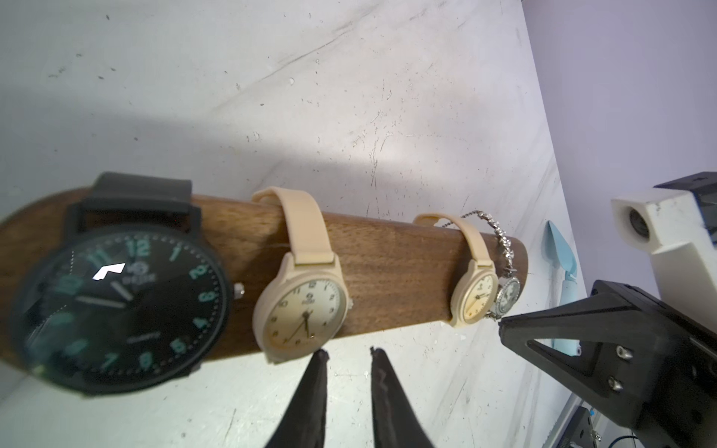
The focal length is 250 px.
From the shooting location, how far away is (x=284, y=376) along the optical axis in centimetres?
16.4

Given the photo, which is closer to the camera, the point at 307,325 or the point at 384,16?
the point at 307,325

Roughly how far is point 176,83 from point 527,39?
2.052ft

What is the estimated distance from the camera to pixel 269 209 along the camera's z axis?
0.083 m

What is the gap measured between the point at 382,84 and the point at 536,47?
0.517m

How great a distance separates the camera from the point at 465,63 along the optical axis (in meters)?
0.347

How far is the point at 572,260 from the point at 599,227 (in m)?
0.184

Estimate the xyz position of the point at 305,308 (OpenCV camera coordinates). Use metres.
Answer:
(-0.015, 0.026, 0.080)

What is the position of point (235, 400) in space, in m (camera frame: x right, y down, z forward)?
(-0.069, 0.098, 0.147)

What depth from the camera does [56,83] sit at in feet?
0.402

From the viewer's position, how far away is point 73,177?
12.2 centimetres

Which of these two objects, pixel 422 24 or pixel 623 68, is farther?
pixel 623 68

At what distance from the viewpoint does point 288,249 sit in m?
0.086

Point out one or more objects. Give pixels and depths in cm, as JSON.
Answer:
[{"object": "small cream rubber watch", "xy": [474, 296], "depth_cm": 13.8}, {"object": "big cream rubber watch", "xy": [304, 310], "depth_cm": 8.0}]

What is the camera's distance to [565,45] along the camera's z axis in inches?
19.93

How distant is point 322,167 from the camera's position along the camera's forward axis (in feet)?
0.654

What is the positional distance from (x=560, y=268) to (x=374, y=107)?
43.5 centimetres
